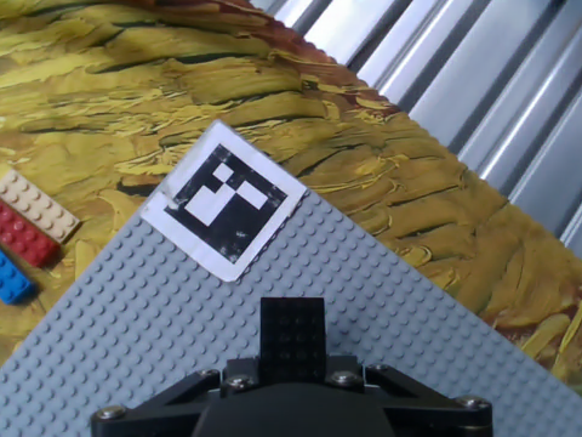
By my estimate, the cream block seen at (34, 203) is 30 centimeters from the camera.
In this image, the depth of the spot at (332, 238) is roughly 31 centimeters.
Of the red block seen at (15, 228) and the ribbed metal table seen at (541, 109), the camera is closer to the red block.
By my estimate, the spot at (89, 32) is 31 centimeters from the camera.
The black-and-white marker seen at (223, 198) lies at roughly 31 centimeters from the camera.
